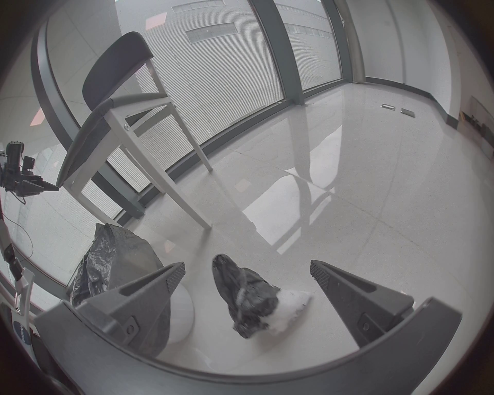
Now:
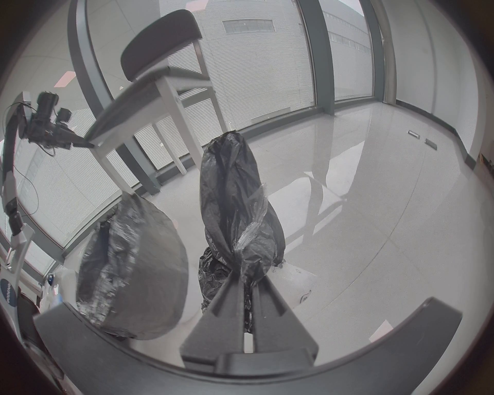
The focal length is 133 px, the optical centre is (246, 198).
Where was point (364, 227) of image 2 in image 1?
[353, 217]
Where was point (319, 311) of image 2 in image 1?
[314, 317]
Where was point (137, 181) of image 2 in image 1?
[121, 208]
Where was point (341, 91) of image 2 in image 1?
[310, 80]
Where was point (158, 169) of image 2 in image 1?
[139, 192]
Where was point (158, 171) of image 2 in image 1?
[139, 193]
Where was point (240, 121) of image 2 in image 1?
[212, 129]
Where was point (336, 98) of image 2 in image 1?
[305, 87]
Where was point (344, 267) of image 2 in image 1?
[335, 265]
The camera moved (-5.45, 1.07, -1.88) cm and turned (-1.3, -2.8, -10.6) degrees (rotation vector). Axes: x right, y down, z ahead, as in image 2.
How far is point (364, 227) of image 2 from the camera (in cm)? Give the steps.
In image 1: (353, 217)
Lens distortion: too large to triangulate
Depth ≈ 28.1 cm
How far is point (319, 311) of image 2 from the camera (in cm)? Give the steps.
In image 1: (314, 317)
Lens distortion: too large to triangulate
Depth ≈ 19.8 cm
